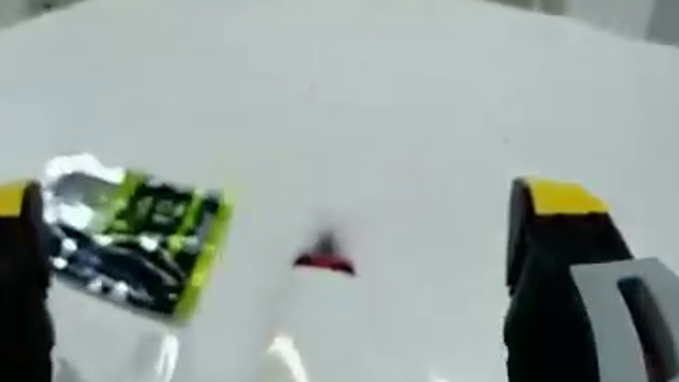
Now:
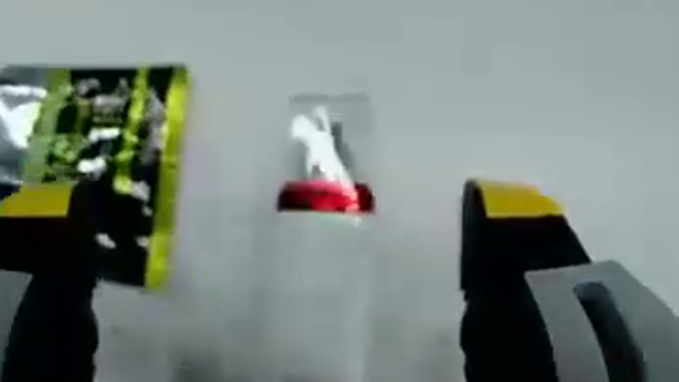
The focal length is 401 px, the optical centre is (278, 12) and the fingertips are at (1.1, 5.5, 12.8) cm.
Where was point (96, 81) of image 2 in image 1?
[159, 196]
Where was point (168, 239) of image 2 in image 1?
[195, 298]
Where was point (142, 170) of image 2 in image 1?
[185, 255]
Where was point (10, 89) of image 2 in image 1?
[80, 181]
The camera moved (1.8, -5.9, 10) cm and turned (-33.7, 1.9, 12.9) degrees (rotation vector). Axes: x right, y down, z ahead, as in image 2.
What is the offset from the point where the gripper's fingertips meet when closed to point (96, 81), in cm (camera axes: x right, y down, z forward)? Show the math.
Same point in image 1: (159, 196)
Lens distortion: too large to triangulate
Depth by eye ≈ 21.3 cm
Right of the camera ≈ -10.6 cm
Down from the camera ≈ 4.0 cm
Offset = (right, down, depth) - fingertips = (-10.6, 4.0, 21.3) - (1.1, 5.5, 12.8) = (-11.7, -1.5, 8.5) cm
Between the fingers? no
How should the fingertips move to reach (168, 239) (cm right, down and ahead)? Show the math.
Same point in image 1: (195, 298)
Lens distortion: too large to triangulate
Depth by eye ≈ 15.8 cm
Right of the camera ≈ -5.1 cm
Down from the camera ≈ 10.5 cm
Offset = (right, down, depth) - fingertips = (-5.1, 10.5, 15.8) - (1.1, 5.5, 12.8) = (-6.2, 5.0, 3.0) cm
Between the fingers? no
